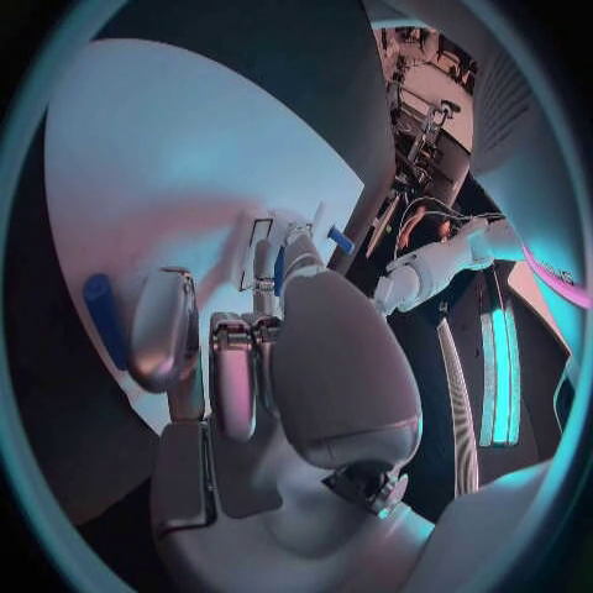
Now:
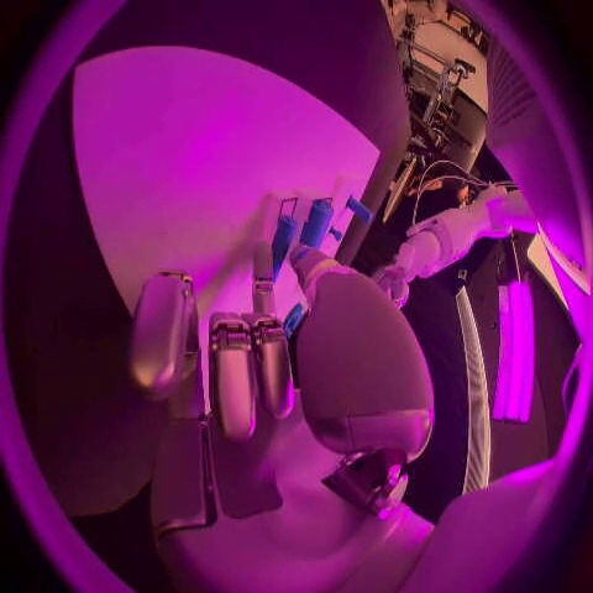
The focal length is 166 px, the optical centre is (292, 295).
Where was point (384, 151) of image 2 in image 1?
[369, 184]
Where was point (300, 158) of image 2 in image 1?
[279, 179]
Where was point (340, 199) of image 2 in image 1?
[321, 228]
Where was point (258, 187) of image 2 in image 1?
[231, 202]
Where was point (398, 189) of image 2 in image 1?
[381, 226]
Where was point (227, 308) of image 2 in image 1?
hidden
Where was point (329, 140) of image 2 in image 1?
[311, 164]
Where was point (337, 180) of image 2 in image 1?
[319, 208]
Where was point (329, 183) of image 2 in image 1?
[310, 210]
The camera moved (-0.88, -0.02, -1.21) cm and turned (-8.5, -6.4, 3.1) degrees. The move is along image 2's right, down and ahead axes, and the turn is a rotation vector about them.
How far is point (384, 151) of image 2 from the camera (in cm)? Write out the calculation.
Same point in image 1: (369, 184)
Lens distortion: too large to triangulate
Estimated depth ~ 27.7 cm
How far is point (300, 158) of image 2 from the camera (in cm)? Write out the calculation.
Same point in image 1: (279, 179)
Lens distortion: too large to triangulate
Estimated depth ~ 12.1 cm
